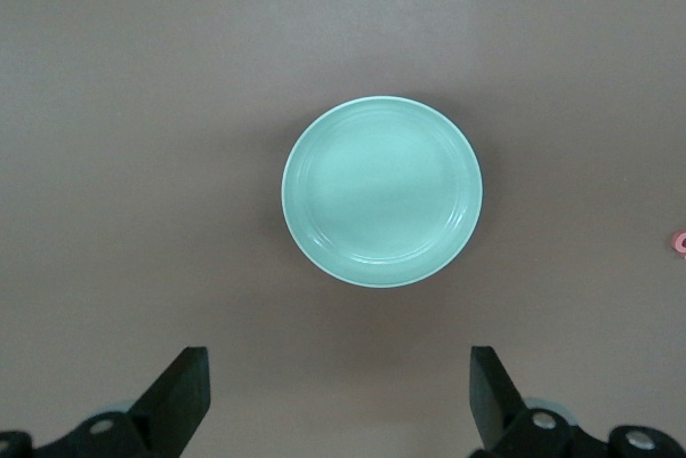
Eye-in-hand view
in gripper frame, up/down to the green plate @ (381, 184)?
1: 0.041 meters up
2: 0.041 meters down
1
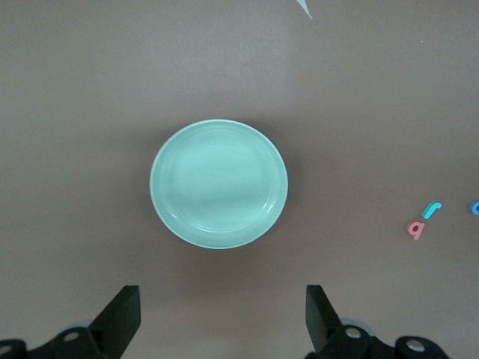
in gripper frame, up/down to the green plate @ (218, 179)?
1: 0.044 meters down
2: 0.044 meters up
2
